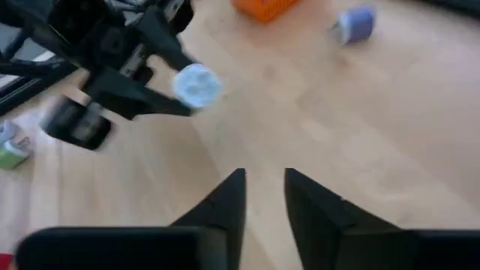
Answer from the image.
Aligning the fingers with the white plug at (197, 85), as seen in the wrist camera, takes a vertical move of 2.6 centimetres up.
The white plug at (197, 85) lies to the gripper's left.
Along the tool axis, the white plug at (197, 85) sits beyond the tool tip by 9.9 centimetres.
